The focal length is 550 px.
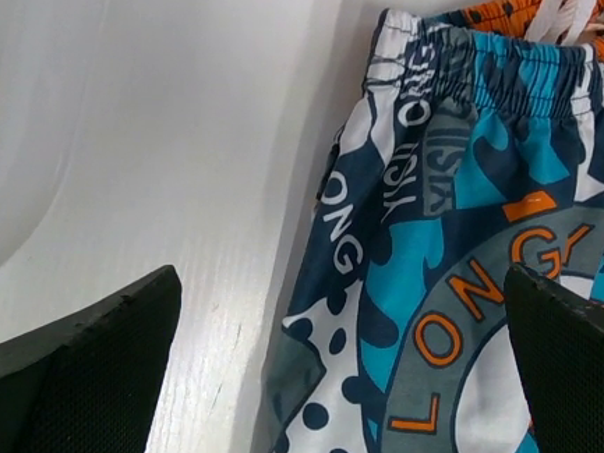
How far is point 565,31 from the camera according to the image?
174 millimetres

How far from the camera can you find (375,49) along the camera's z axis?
157 millimetres

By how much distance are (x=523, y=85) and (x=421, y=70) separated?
0.100ft

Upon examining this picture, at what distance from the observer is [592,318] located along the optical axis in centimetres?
9.9

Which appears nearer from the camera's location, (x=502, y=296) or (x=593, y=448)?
(x=593, y=448)

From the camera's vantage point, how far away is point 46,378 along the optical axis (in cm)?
8.8

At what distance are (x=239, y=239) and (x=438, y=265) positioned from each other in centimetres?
6.4

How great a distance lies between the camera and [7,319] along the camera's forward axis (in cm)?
17.3

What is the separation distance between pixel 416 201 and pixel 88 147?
0.10m

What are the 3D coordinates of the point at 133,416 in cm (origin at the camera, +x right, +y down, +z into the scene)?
(-3.6, 4.1, 12.2)

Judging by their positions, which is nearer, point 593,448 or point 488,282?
point 593,448

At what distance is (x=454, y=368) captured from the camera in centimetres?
16.0

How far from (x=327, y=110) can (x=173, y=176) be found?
0.173 ft

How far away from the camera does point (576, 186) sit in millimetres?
168

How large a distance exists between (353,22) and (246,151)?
2.12 inches

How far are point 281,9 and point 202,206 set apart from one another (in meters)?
0.07

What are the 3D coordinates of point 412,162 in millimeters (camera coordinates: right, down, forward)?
(34, -19, 163)

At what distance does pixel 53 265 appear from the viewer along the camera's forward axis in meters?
0.17

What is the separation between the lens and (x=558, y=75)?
15.2cm

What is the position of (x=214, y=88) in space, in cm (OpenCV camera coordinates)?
(-2.7, -4.2, 16.9)

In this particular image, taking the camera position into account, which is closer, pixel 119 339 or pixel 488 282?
pixel 119 339
